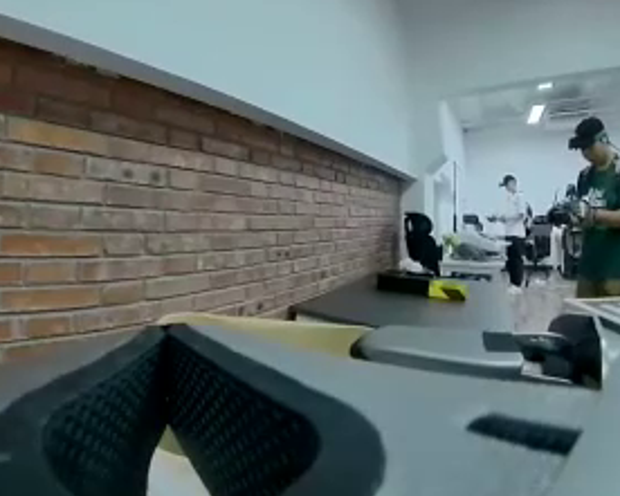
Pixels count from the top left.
Depth estimate for the surface at (99, 12), please. 18.3 inches
Looking at this photo, is the surface at (174, 5) farther from the camera than the surface at (234, 207)? No
Please report the distance between the lens and the surface at (77, 317). 25.6 inches
the surface at (365, 263) vs the surface at (187, 3), which is further away The surface at (365, 263)
Estimate how far from the lens the surface at (115, 111) is. 26.1 inches
Straight-line distance, the surface at (99, 12) to the surface at (174, 5)? 9.0 inches
